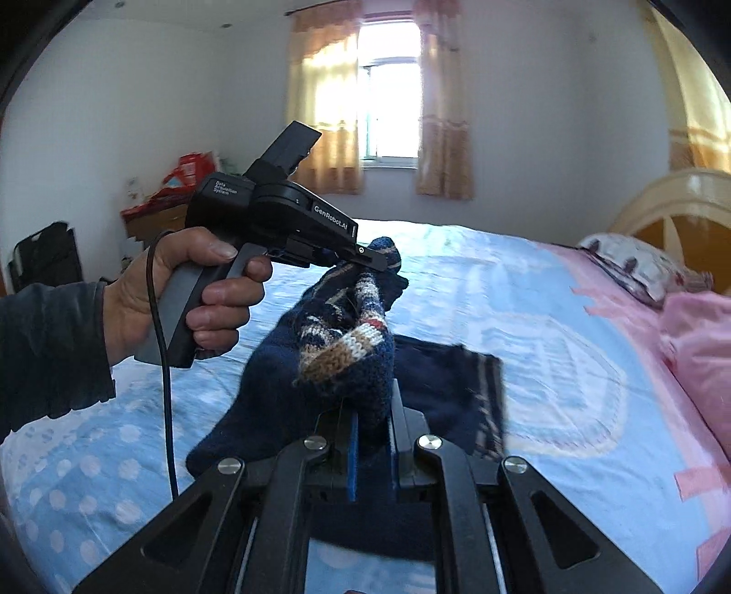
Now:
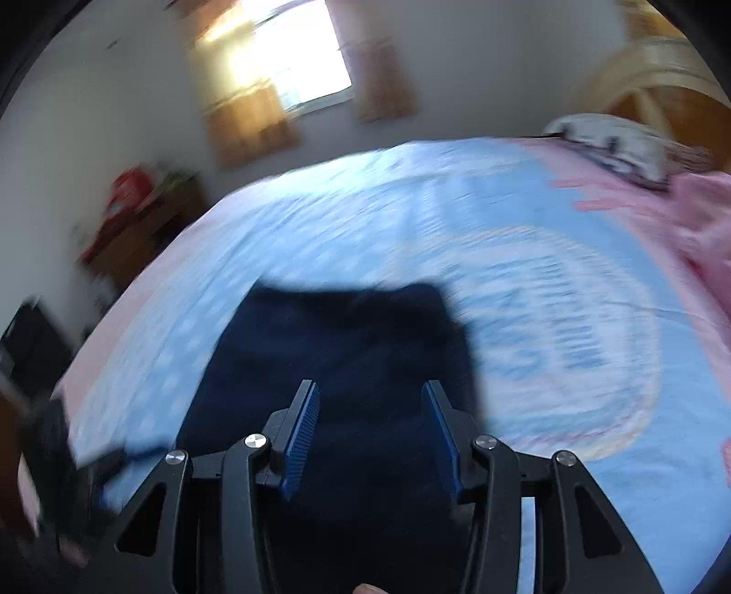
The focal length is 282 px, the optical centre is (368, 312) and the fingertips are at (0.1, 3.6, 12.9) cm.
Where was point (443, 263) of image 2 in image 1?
[485, 326]
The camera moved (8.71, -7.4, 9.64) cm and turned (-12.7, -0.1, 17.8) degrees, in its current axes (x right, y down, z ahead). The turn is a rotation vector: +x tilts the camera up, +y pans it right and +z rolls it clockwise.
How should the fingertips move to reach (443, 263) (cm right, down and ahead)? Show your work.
In image 1: (485, 326)
Lens distortion: small
Without the rotation = (485, 326) rotated by (12.7, 0.1, -17.8) degrees = (478, 226)
Disparity in y = 226 − 263 = -37 px
Pixels from centre = 226 − 312 = -86 px
Depth = (focal length × move down − pixels from centre × move ahead) / disparity = (282 × (-7.4) − (-86) × 9.64) / (-37) = (-2086.8 − (-829.04)) / (-37) = -1257.76 / (-37) = 34.0 cm
Right of the camera ≈ 9.4 cm
Down from the camera ≈ -6.1 cm
From the fingertips = (right, down, depth) − fingertips = (9.4, -6.1, 34.0) − (0.1, 3.6, 12.9) = (9.3, -9.7, 21.1) cm
Between the fingers? no
